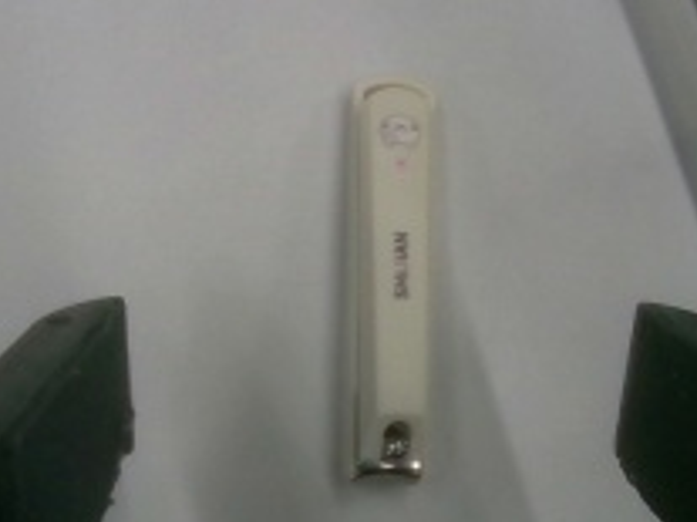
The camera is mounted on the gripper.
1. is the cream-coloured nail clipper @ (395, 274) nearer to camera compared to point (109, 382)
no
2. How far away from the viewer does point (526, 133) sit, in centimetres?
14.4 centimetres
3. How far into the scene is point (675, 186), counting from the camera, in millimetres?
147 millimetres
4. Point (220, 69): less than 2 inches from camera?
no
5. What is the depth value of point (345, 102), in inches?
5.5 inches
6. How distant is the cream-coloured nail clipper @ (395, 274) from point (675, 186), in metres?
0.062 metres
